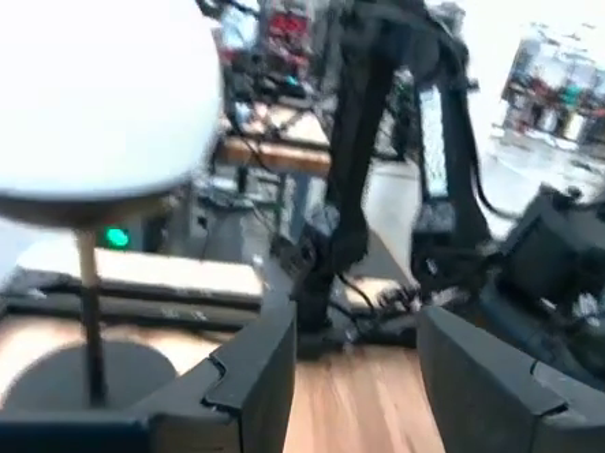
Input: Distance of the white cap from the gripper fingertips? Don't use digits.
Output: twenty-three centimetres
